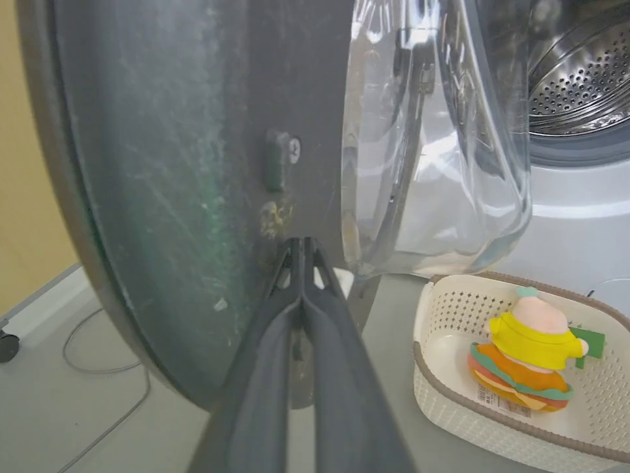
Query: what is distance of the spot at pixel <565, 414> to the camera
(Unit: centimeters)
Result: 48.5 centimeters
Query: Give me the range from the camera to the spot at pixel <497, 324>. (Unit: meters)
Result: 0.519 meters
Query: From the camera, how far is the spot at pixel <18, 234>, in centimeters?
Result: 64.0 centimeters
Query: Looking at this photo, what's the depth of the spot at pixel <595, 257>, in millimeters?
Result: 522 millimeters
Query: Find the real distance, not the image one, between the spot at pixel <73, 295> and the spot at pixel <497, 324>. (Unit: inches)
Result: 37.2 inches
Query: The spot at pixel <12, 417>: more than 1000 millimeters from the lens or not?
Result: no
